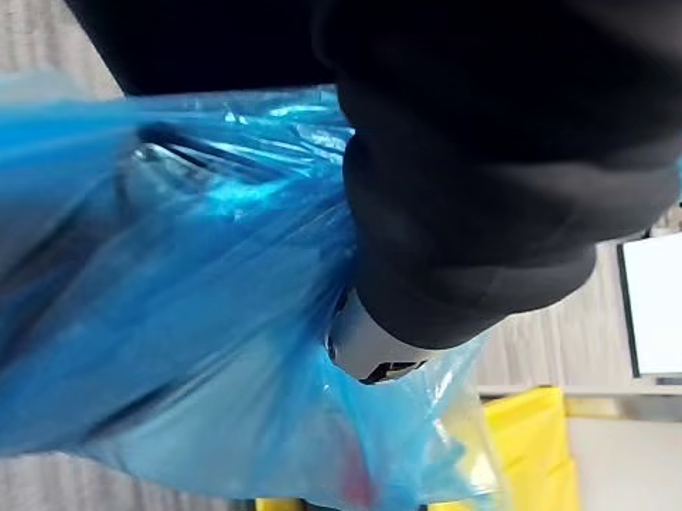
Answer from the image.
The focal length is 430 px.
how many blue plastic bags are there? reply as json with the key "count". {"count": 1}
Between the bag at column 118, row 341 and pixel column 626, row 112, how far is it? 12.7 cm
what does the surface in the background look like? it's a light greyish surface with a wood-grain look.
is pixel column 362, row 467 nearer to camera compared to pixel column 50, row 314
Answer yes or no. no
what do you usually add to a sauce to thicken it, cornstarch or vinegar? cornstarch
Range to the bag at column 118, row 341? 12.2 cm
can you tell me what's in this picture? a shiny, see-through blue plastic bag next to a bulky black shape with a white piece at its end, with something yellow behind them.
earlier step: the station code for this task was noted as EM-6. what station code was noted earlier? EM-6
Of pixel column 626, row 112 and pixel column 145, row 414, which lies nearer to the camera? pixel column 626, row 112
